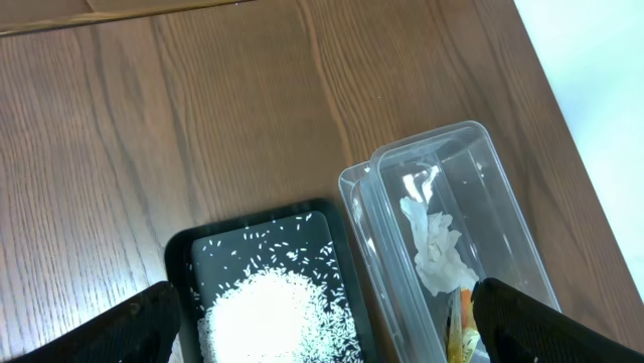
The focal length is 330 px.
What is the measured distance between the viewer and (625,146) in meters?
0.437

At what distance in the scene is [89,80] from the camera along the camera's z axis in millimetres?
387

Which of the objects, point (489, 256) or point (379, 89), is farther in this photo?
point (379, 89)

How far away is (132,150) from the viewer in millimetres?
380

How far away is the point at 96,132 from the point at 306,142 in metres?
0.247

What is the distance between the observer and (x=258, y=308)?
0.367m

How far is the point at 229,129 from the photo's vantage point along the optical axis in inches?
15.95

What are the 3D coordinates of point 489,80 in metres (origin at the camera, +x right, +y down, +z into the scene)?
(0.250, -0.154, 0.491)

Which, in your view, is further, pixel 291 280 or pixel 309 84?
pixel 309 84

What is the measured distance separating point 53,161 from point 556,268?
0.648 meters

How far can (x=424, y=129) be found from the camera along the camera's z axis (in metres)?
0.453

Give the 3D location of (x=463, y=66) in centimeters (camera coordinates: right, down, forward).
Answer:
(20.8, -17.4, 48.7)

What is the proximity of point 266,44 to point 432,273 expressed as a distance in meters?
0.359

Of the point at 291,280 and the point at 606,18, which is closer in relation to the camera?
the point at 291,280

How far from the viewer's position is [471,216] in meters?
0.401

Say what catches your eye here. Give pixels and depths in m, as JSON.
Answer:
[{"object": "black tray", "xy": [186, 263], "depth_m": 0.363}]

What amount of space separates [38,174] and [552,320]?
0.468m

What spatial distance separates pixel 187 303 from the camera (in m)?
0.355
